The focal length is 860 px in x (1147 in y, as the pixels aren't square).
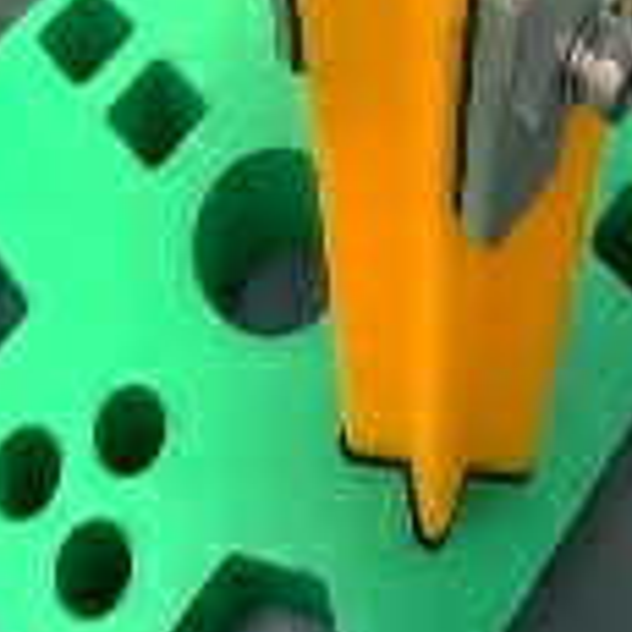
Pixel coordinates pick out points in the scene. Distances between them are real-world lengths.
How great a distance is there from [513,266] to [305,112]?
0.14m

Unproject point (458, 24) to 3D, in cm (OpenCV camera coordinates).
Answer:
(1.9, -2.9, 11.1)

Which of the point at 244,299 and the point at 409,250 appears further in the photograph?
the point at 244,299

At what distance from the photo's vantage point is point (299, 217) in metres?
0.31

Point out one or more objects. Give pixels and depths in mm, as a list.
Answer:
- green socketed plastic block (8, 348): 265 mm

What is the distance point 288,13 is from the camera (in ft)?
0.45

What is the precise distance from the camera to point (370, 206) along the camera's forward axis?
0.522 feet

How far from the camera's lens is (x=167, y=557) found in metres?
0.24

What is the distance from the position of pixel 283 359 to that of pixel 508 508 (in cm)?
7.3

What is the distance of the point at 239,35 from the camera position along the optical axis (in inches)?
11.74

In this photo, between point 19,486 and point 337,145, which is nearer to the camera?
point 337,145

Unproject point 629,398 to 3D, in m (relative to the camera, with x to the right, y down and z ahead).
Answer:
(0.092, 0.018, 0.247)

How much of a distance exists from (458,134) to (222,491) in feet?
0.46

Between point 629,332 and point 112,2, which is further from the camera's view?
point 112,2

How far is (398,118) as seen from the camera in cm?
14.3

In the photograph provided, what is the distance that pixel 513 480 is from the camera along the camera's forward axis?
0.23 m

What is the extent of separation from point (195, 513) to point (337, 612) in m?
0.04

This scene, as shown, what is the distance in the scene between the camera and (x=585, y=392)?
249mm
